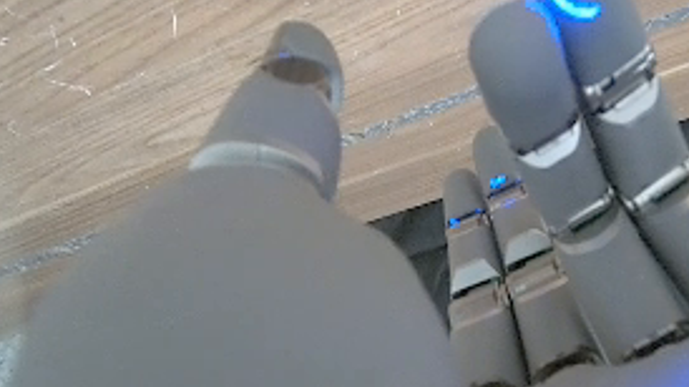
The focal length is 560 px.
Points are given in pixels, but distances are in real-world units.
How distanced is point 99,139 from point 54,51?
0.317 feet

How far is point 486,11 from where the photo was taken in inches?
11.35

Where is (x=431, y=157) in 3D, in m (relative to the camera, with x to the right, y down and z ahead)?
(0.082, -0.031, 0.517)

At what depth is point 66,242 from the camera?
57.1cm

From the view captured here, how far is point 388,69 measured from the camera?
0.338m

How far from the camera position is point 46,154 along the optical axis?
1.262ft

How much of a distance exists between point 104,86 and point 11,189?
0.500ft

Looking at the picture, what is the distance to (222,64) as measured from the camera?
1.016ft

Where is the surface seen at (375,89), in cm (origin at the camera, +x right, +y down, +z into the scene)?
(2.2, -5.9, 35.9)

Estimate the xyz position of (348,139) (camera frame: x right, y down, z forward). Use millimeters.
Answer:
(7, -37, 436)

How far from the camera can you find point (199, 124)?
0.374 metres

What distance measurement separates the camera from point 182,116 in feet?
1.180

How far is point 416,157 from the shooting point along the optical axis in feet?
1.673

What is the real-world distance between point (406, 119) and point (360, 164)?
0.096m

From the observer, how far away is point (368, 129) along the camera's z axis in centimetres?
42.4
